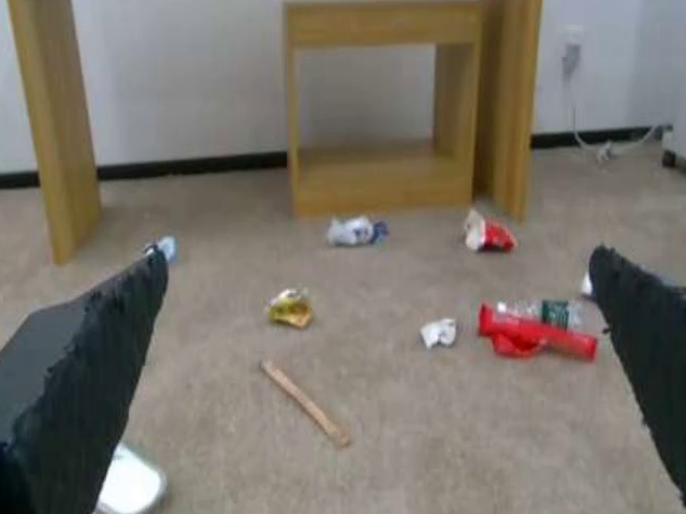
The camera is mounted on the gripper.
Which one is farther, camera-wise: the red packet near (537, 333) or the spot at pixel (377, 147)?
spot at pixel (377, 147)
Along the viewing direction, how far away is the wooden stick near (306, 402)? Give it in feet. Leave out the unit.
2.9
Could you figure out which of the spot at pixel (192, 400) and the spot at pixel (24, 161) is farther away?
spot at pixel (24, 161)
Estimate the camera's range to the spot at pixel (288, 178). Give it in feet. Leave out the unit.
6.4
